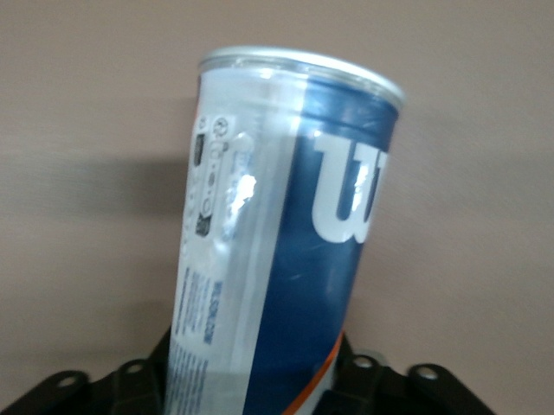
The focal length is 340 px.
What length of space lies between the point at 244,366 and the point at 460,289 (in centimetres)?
13.0

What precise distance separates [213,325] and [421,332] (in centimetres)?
12.7

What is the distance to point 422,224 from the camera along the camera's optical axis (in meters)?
0.17

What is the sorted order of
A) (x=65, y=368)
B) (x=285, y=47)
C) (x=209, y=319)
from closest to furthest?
(x=209, y=319) < (x=285, y=47) < (x=65, y=368)

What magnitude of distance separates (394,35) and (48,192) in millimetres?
195

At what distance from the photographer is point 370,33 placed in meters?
0.16

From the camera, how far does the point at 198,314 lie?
0.10 meters

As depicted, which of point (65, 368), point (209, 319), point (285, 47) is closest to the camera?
point (209, 319)

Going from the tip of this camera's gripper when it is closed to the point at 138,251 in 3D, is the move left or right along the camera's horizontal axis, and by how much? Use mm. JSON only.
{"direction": "left", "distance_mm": 64}

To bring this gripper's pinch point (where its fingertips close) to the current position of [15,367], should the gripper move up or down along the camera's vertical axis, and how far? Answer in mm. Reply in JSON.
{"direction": "down", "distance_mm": 29}

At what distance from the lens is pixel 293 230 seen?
0.313 ft

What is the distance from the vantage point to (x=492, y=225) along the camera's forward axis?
0.562 feet

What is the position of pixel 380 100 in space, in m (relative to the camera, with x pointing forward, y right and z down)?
(0.097, 0.029, -0.031)

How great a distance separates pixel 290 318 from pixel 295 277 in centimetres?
1.3

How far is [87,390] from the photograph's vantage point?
106 millimetres

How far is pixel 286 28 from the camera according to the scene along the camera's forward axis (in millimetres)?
165

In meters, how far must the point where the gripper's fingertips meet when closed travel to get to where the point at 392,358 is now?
0.08

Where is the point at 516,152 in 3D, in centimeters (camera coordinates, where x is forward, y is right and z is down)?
(16.7, 12.0, -2.8)

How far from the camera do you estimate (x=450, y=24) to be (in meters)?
0.16

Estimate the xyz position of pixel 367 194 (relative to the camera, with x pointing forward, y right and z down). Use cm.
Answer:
(10.2, 2.7, -0.4)

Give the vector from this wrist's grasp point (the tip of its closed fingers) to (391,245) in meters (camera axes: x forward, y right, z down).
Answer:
(0.010, 0.069, -0.041)

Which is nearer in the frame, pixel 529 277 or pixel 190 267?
pixel 190 267

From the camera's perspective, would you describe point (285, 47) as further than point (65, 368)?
No

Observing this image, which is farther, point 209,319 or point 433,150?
point 433,150

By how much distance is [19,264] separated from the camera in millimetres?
180

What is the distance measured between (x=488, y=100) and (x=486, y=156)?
27 mm
